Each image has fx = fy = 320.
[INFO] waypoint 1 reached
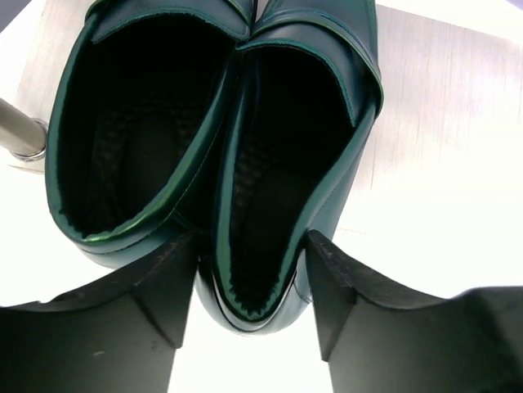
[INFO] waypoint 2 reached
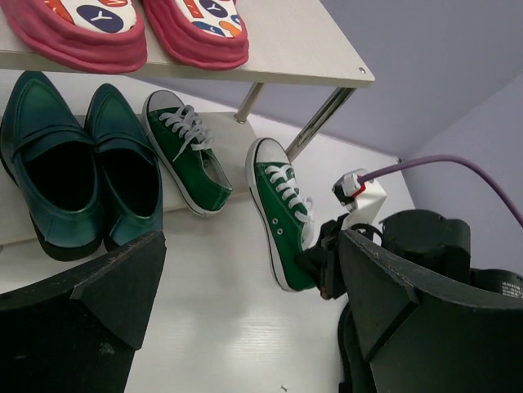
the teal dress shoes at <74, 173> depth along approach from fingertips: 0.194 metres
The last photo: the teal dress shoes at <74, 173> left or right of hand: Left
